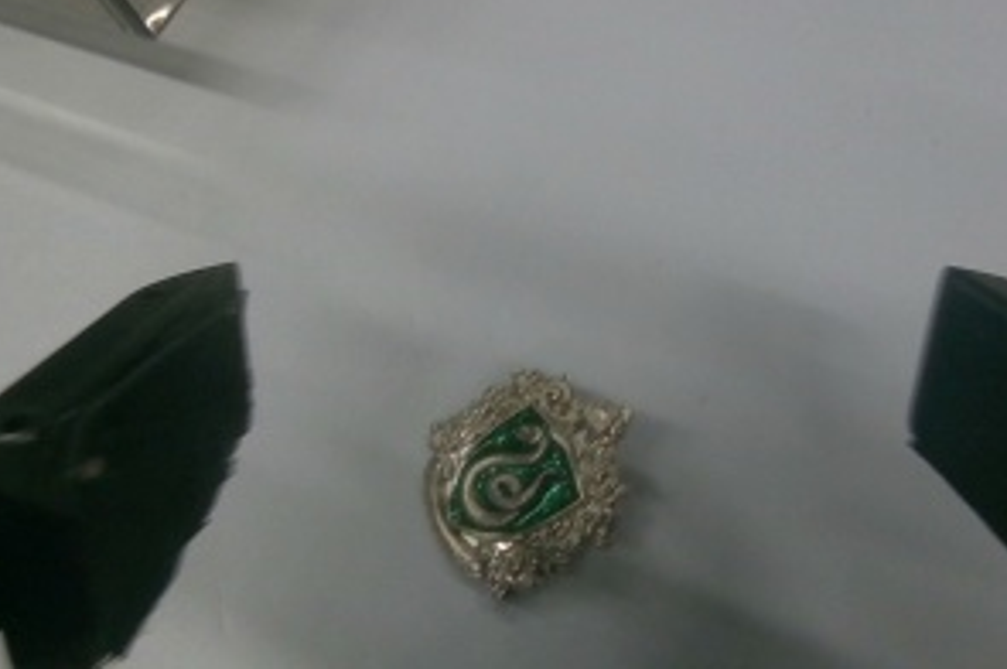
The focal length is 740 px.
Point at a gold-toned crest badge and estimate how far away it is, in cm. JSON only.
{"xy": [523, 476], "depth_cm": 12.6}
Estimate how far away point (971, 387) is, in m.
0.085
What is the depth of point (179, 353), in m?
0.074
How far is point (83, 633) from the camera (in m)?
0.061
